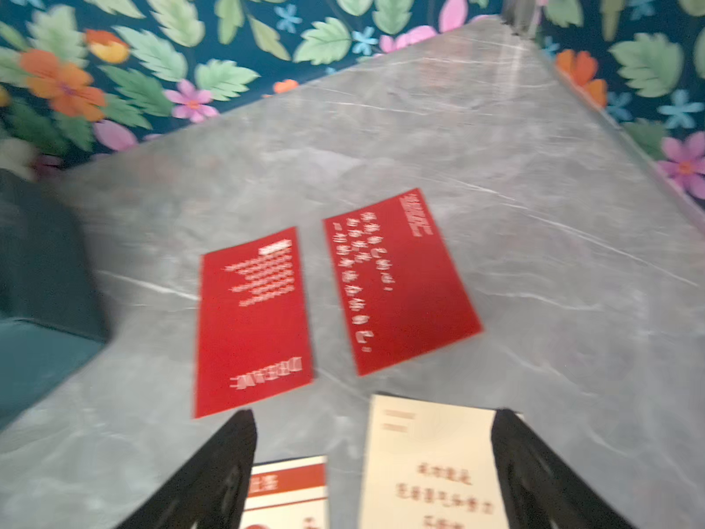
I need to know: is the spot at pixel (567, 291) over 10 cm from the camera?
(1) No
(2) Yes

2

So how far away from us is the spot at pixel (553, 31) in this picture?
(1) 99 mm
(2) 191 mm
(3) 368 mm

3

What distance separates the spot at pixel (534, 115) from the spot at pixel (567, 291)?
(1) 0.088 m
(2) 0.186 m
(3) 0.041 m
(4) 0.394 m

2

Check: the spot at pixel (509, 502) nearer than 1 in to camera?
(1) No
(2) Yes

1

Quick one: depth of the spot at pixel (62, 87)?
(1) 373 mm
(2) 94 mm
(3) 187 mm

1

